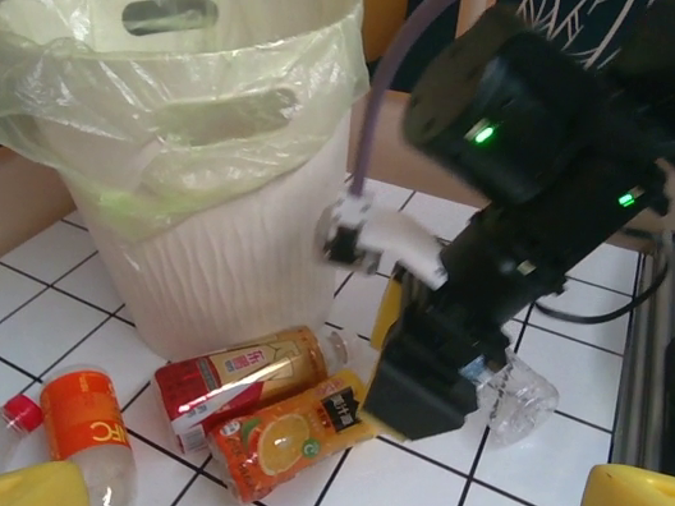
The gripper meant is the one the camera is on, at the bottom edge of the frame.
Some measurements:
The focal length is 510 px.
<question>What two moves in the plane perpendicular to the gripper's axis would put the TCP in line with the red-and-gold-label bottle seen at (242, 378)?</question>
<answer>Left 72 millimetres, then down 163 millimetres.</answer>
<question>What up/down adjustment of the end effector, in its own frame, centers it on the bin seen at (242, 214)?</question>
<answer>Down 30 millimetres.</answer>
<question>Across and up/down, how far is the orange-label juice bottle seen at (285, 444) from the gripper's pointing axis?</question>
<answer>Left 34 millimetres, then down 188 millimetres.</answer>
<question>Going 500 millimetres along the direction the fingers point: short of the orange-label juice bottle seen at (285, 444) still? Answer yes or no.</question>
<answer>No.</answer>
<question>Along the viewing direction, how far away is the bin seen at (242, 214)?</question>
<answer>359 millimetres.</answer>
